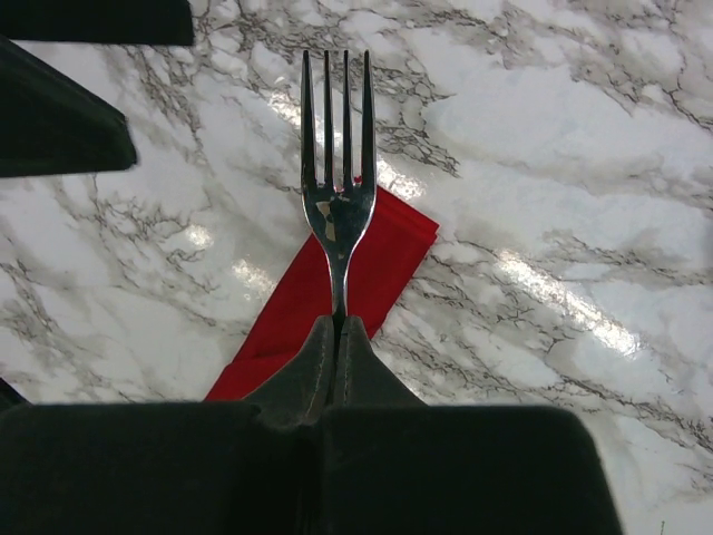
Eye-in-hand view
Compare the fork at (338, 212) with the surface at (564, 359): which one is closer to the camera? -> the fork at (338, 212)
Based on this photo, what's the distance between the fork at (338, 212) and the surface at (540, 115)? -> about 23 cm
How far does the camera sit from the surface at (115, 149)? -> about 9 cm
Is it more than 13 cm from the camera to the surface at (420, 385)? -> yes
What distance is the surface at (540, 115) from the camera at? -> about 30 cm
Along the viewing direction, how far away is the surface at (534, 289)? -> about 31 cm
Give an estimate of the distance between the surface at (534, 289) and the surface at (646, 28). -> about 19 cm
